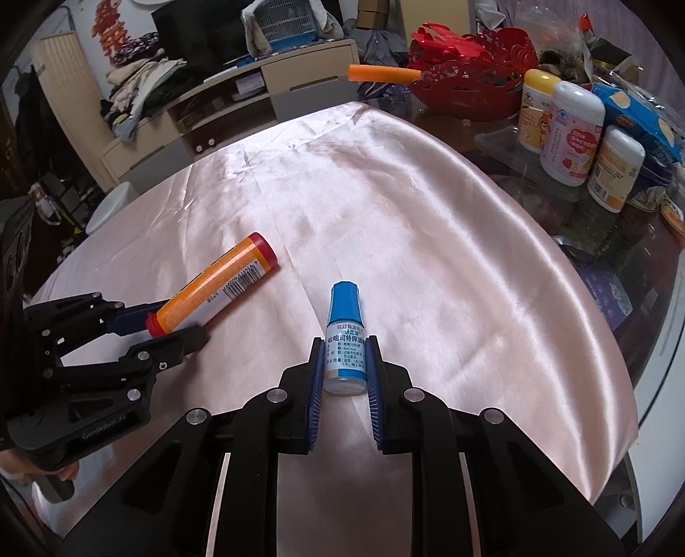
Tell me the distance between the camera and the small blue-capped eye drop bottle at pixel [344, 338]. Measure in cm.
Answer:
Approx. 11 centimeters.
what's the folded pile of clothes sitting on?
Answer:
The clothes are piled on top of the cabinet at the back left.
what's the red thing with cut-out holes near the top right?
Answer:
It's a red openwork basket with things in it.
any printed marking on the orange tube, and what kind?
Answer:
Yes, it has a black-and-white barcode on a white part of its label.
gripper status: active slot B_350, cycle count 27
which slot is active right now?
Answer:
The active slot is B_350.
